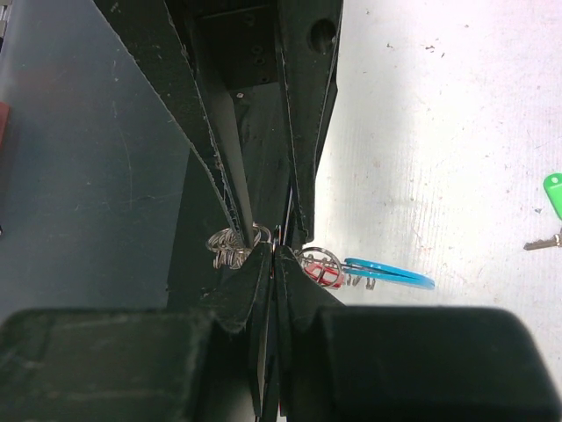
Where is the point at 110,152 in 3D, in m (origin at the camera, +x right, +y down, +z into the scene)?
(-0.228, -0.077, 0.463)

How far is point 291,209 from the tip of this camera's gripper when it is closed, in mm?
244

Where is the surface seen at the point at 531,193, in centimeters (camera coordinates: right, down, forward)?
(24.3, -1.5, 32.8)

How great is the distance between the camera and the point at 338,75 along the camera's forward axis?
396 mm

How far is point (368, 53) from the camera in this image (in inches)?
15.36

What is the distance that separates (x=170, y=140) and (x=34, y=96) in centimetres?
25.4

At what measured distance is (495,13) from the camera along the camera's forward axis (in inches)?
14.13

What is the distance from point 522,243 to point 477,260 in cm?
4.4

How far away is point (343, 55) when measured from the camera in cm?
39.7

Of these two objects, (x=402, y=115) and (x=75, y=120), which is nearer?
(x=402, y=115)

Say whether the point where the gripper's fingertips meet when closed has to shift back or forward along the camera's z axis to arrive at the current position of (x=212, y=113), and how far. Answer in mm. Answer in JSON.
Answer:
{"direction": "back", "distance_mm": 30}

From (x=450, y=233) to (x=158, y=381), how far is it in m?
0.363

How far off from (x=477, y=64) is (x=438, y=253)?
0.660ft

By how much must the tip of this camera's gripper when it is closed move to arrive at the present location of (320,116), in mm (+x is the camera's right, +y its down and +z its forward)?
(17, -50, -31)

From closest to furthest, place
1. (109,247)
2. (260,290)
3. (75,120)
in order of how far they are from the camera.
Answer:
(260,290) < (109,247) < (75,120)

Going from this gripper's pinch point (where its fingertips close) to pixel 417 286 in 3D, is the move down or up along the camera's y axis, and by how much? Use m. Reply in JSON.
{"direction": "down", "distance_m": 0.058}

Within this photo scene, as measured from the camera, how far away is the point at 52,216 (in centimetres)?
47.5

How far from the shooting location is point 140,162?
17.65 inches

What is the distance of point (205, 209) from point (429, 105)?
276 mm

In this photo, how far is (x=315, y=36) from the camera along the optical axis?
0.335ft

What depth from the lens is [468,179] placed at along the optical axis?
345mm

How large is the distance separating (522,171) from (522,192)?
0.020 meters

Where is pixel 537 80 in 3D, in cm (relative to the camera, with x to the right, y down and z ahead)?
(25.7, -12.9, 34.0)

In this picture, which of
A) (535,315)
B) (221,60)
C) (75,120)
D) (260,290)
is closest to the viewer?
(260,290)

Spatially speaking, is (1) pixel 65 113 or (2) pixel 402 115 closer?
(2) pixel 402 115

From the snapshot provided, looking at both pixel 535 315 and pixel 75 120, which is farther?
pixel 75 120

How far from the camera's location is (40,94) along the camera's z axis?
0.511m
